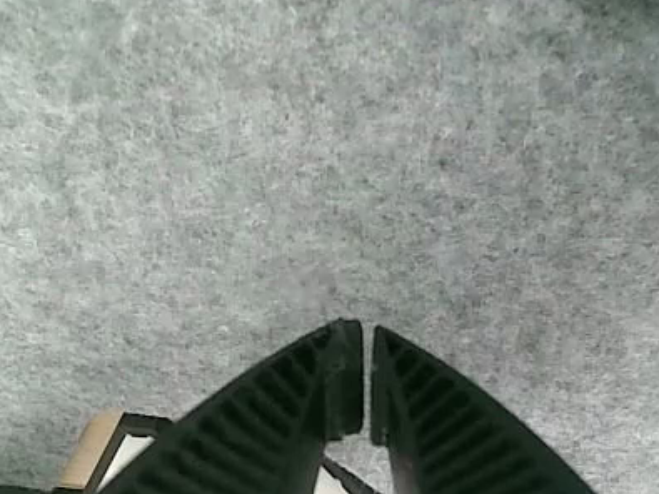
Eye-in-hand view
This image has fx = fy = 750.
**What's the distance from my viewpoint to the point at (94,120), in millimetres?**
191 mm.

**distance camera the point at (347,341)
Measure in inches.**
5.0 in.

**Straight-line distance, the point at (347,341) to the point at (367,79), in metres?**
0.067 m.

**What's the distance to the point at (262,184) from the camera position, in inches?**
7.6 in.

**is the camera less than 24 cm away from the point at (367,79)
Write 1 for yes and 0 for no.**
1

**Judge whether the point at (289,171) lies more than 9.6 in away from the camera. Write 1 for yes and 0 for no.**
0

